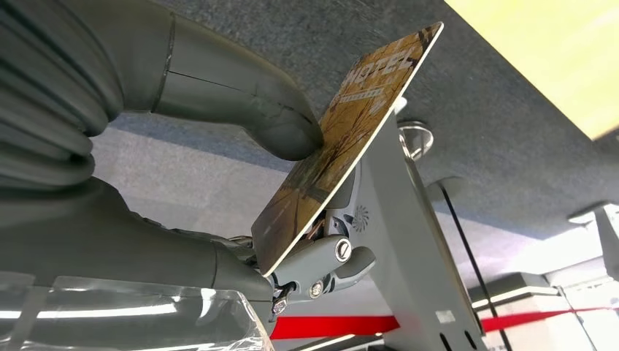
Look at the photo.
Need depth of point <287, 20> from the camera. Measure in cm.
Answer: about 100.9 centimeters
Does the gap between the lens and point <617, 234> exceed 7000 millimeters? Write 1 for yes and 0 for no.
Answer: 0
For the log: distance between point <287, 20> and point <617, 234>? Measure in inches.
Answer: about 134.5 inches
